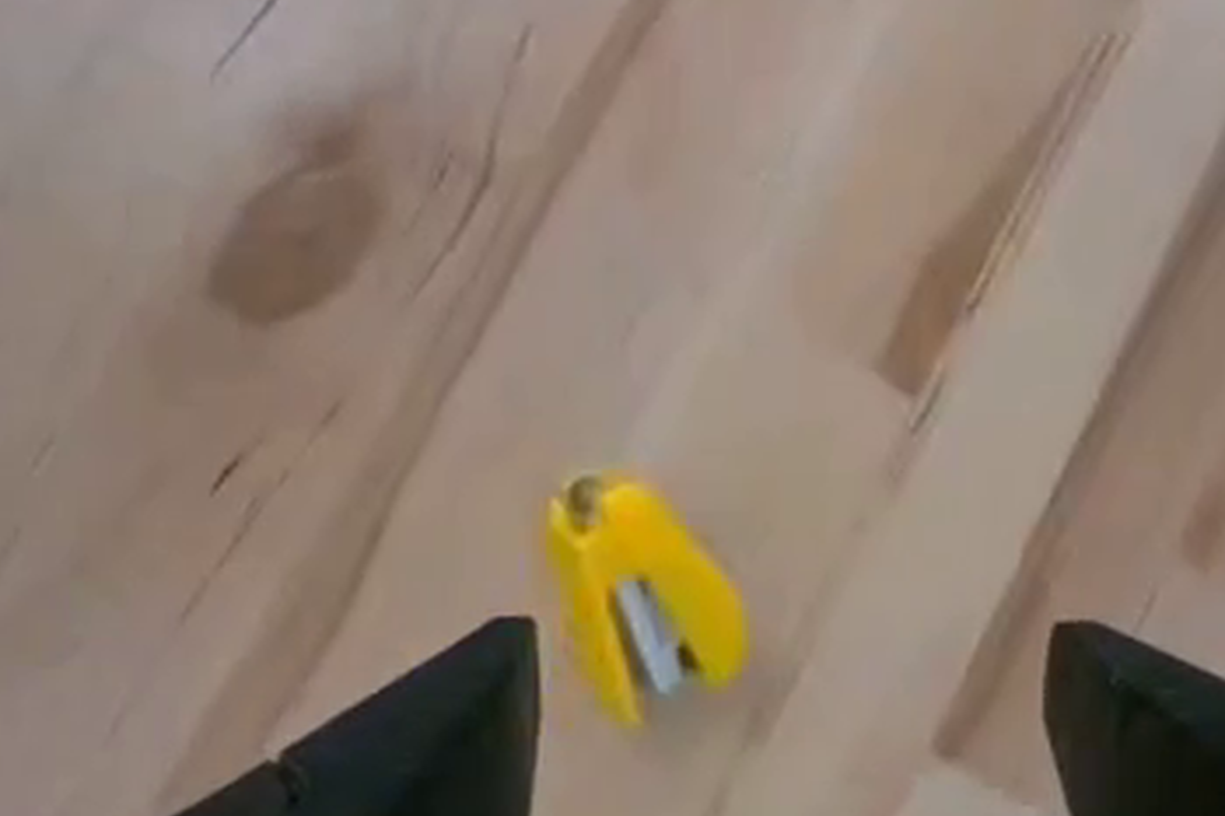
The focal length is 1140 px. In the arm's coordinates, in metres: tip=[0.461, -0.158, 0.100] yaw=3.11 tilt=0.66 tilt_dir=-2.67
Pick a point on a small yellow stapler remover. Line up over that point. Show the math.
Small yellow stapler remover: pixel (642, 597)
Where the gripper would land: (466, 597)
Gap right in the image ~ 0.021 m
Gap up in the image ~ 0.001 m
Image right, in the arm's axes = (cos(yaw), sin(yaw)) = (cos(3.11), sin(3.11)) = (-1.000, 0.032)
Image up, in the arm's axes = (-sin(yaw), cos(yaw)) = (-0.032, -1.000)
Move = gap right * image right + gap up * image up = 0.021 * (-1.000, 0.032) + 0.001 * (-0.032, -1.000) = (-0.021, 0.000) m
Goal = tip + move = (0.461, -0.158) + (-0.021, 0.000) = (0.440, -0.158) m
Distance to move = sqrt((-0.021)**2 + 0.000**2) = 0.021 m
Lined up before the move (within 0.02 m)? 0.021 >= 0.02, so no
